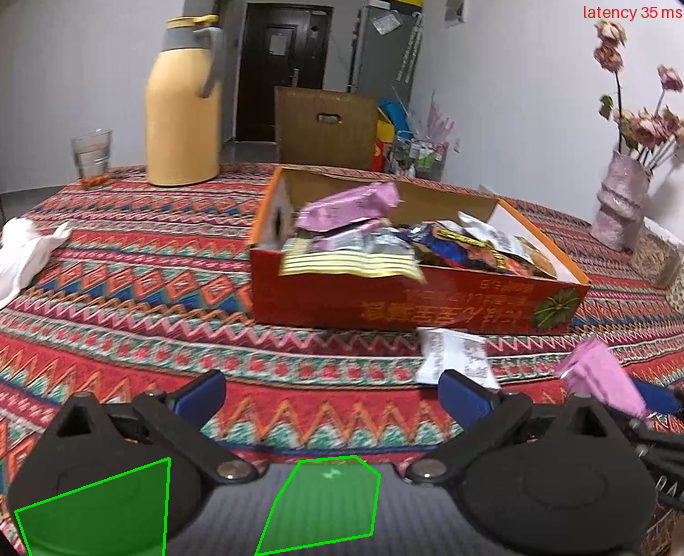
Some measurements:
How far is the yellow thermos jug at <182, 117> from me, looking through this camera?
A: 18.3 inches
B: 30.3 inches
A
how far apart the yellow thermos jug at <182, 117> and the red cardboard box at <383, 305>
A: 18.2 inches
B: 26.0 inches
A
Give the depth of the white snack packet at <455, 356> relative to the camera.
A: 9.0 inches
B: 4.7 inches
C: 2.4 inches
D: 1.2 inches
A
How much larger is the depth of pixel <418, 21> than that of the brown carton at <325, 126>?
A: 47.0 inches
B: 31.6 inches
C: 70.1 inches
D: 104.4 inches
A
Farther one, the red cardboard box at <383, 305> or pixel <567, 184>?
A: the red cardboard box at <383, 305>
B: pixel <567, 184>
B
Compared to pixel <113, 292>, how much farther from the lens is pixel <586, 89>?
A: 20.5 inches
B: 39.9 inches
A
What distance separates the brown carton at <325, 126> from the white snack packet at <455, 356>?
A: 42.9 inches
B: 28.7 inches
A
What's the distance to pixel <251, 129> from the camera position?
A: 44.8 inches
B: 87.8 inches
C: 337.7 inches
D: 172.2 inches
D
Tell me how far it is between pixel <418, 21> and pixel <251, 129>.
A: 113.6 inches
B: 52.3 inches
A
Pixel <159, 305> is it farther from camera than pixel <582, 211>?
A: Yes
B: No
B
